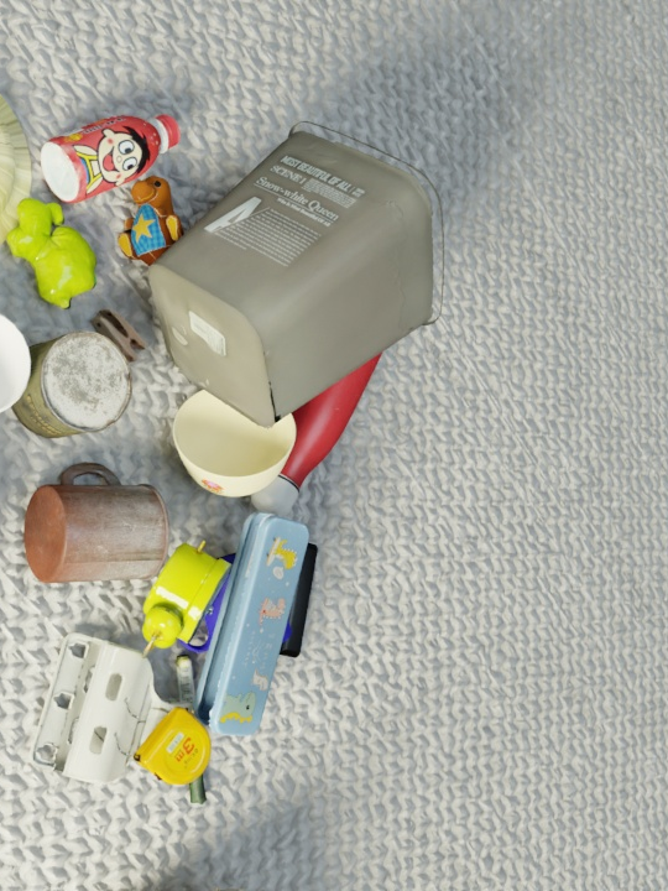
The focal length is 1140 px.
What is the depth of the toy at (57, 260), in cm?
103.8
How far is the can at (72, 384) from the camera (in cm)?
102.0
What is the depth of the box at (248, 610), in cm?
105.5
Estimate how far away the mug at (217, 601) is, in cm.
111.5
